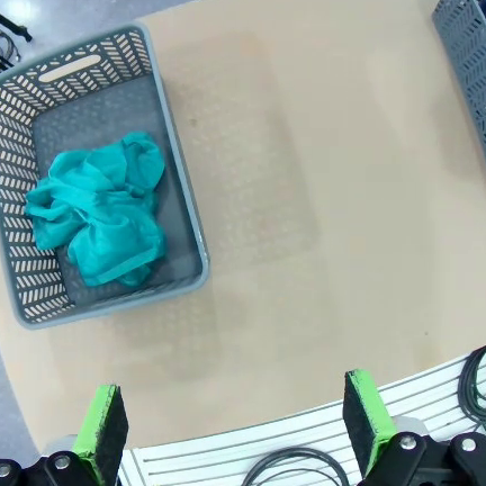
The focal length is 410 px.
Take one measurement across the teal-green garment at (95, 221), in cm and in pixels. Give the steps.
Physical size ≈ 16.3 cm
Endpoints: (94, 149), (96, 285)
Size in the image = √((96 − 94)² + (285 − 149)²) = 136 px
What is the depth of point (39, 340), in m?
0.540
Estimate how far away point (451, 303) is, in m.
0.495
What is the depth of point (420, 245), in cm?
49.8
